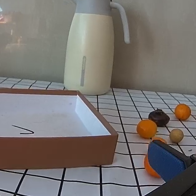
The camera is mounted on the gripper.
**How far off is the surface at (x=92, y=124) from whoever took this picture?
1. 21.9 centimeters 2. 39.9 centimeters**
2

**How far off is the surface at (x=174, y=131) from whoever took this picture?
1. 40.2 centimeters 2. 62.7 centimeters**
1

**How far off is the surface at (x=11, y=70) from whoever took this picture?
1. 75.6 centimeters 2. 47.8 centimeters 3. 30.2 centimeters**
1

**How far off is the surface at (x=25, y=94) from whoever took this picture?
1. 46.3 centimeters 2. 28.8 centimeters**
1

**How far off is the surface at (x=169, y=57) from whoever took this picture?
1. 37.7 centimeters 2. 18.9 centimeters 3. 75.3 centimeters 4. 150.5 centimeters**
3

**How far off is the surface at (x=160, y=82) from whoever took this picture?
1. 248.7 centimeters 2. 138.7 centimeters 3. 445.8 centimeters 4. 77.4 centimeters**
4

